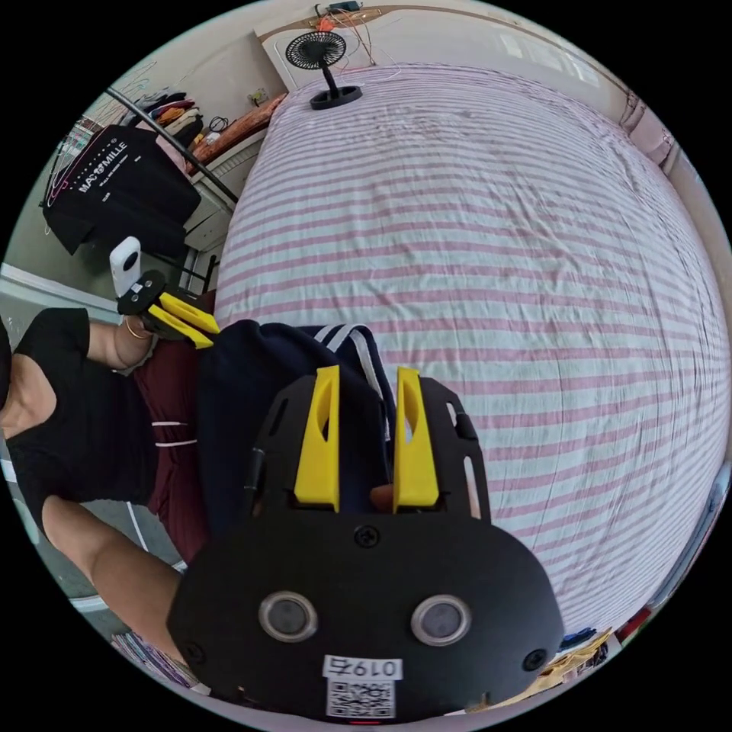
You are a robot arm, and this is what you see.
Seen from the camera, the surface at <282, 280> lies at a depth of 309 mm.
From the lens, the surface at <375, 387> is about 234 mm away.
Between the surface at <282, 280> and the surface at <356, 183>, the distance is 233 mm.
Looking through the camera, the surface at <356, 183> is about 305 mm away.
The camera sees the surface at <414, 284> at a depth of 263 mm.
Of the surface at <422, 338> and the surface at <299, 264>, the more remote from the camera is the surface at <299, 264>.
